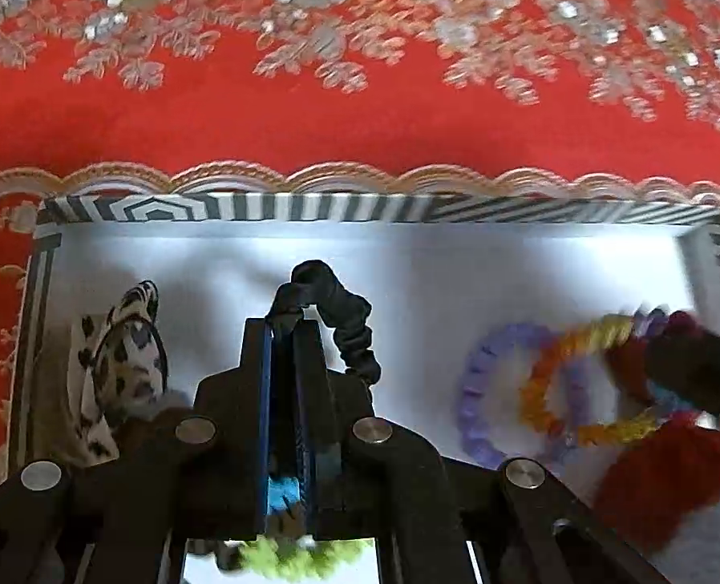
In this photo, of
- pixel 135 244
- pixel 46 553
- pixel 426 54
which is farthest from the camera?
pixel 426 54

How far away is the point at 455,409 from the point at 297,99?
0.160 m

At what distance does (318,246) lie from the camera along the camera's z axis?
0.198 metres

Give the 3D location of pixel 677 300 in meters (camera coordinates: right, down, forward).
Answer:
(0.176, 0.011, 0.233)

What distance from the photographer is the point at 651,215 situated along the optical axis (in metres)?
0.212

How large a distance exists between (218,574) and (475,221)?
0.170m

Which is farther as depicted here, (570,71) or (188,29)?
(570,71)

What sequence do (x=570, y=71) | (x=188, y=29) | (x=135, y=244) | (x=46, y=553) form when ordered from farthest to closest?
(x=570, y=71) > (x=188, y=29) > (x=135, y=244) > (x=46, y=553)

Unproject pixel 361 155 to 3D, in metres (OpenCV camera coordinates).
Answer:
(0.001, -0.063, 0.224)

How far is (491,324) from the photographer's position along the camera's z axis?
8.11 inches

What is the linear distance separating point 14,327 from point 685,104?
0.439 meters

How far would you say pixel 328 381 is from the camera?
0.326 feet

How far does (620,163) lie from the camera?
258 mm

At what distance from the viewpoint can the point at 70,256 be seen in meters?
0.171

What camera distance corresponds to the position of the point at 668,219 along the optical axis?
220mm

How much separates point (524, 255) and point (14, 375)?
210 mm

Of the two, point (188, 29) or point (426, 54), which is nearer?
point (188, 29)

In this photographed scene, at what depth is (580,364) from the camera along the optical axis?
0.210 meters

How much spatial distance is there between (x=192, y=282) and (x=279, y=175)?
0.206 feet

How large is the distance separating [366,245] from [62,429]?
0.447ft

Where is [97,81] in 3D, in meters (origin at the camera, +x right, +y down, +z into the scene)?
(-0.132, -0.106, 0.209)

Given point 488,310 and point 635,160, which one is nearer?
point 488,310

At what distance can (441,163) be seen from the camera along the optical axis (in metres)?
0.231
